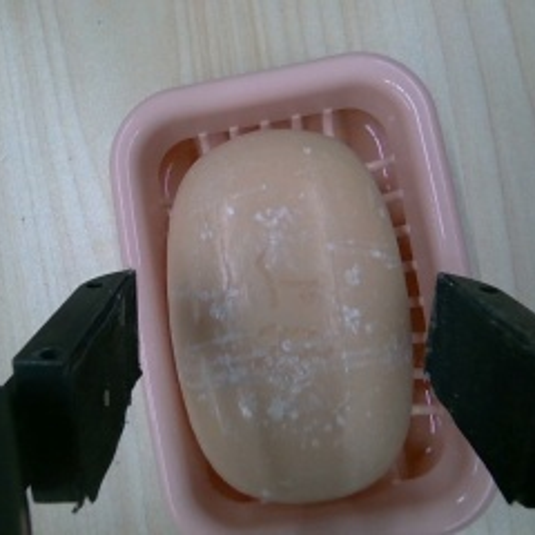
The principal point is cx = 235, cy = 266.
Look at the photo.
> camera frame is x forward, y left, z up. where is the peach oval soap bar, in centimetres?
(10.8, -1.2, -1.0)
